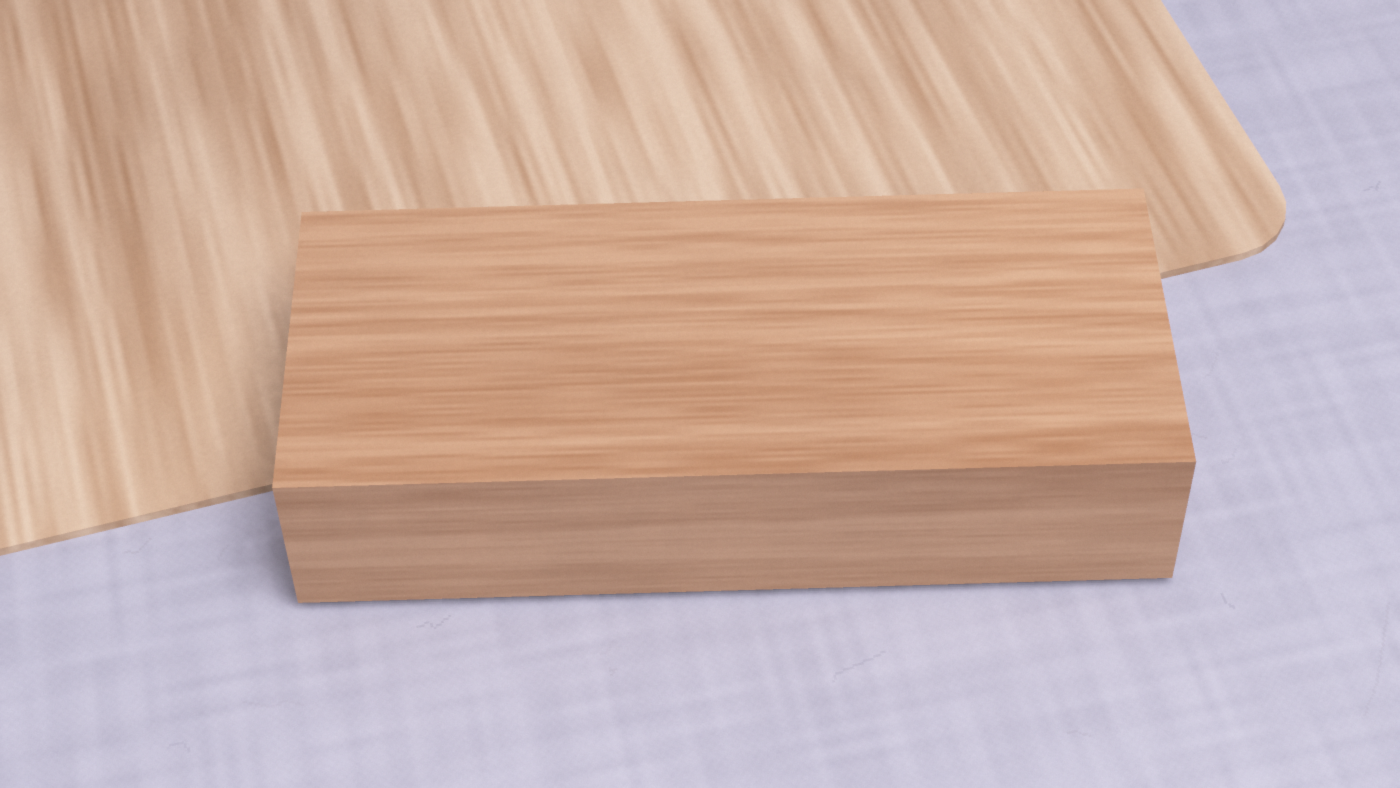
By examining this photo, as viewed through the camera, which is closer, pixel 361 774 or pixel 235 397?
pixel 361 774

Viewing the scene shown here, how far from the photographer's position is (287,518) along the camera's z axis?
0.329m

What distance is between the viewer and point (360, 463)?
326mm

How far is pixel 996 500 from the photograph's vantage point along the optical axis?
329mm

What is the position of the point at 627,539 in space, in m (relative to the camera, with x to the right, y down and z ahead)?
(-0.009, 0.019, 0.334)

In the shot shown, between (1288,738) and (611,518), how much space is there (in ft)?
0.297

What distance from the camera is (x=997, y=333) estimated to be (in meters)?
0.339

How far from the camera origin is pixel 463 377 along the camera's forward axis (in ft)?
1.100

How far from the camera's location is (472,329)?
341 mm

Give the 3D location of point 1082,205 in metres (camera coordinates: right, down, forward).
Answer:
(0.052, -0.026, 0.354)

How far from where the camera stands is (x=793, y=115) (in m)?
0.402

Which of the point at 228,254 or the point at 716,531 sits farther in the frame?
the point at 228,254

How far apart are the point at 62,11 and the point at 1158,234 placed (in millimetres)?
180

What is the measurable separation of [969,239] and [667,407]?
1.98 inches

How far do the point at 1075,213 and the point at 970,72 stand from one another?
6.1 centimetres

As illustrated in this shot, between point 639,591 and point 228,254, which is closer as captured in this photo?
point 639,591

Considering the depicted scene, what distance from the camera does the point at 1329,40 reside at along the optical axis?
41.4 cm
